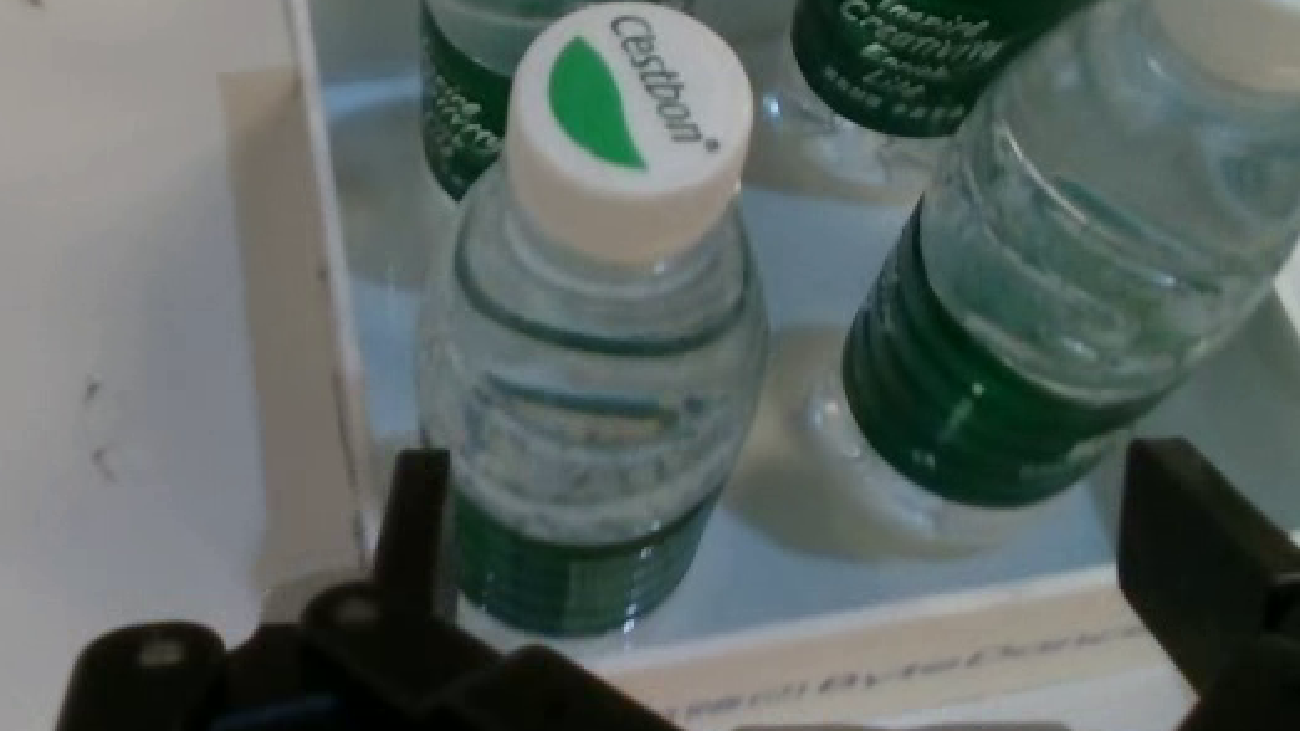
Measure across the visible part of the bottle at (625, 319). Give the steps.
True span ≈ 5.5 cm
Endpoints: (421, 319), (764, 319)
Span in pixels = 764 - 421 = 343 px
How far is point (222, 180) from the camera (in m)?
0.418
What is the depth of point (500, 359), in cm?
22.8
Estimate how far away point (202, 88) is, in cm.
43.5
